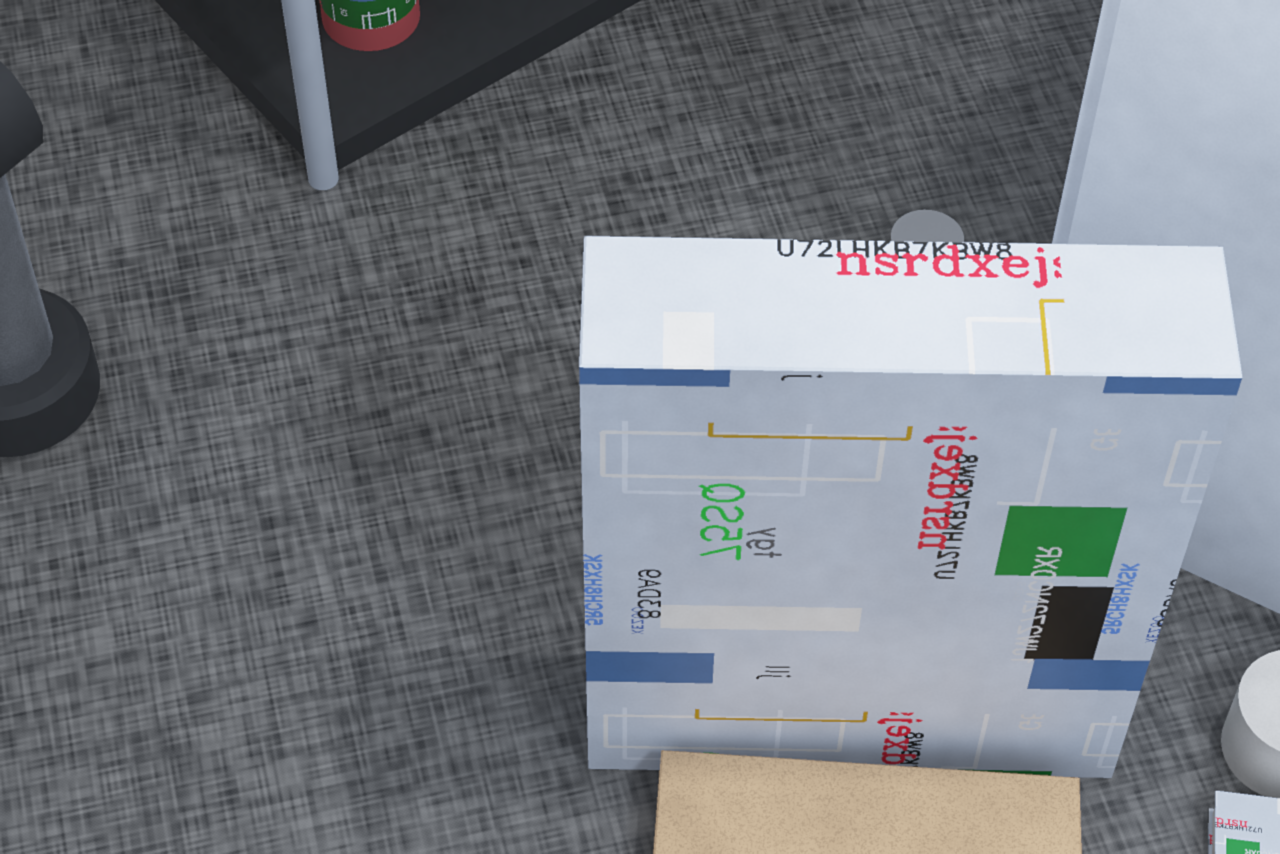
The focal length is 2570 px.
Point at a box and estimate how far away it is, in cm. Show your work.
Location: (889, 493)
Endpoints: (582, 502), (1197, 512)
Span in the image = √((1197 - 582)² + (512 - 502)²) = 615 px
Real span ≈ 21.1 cm
Distance = focal length × real span / span in the image = 2570 × 21.1 / 615 = 88.2 cm
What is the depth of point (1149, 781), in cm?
103.8
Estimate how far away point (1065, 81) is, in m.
1.262
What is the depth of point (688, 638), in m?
0.955
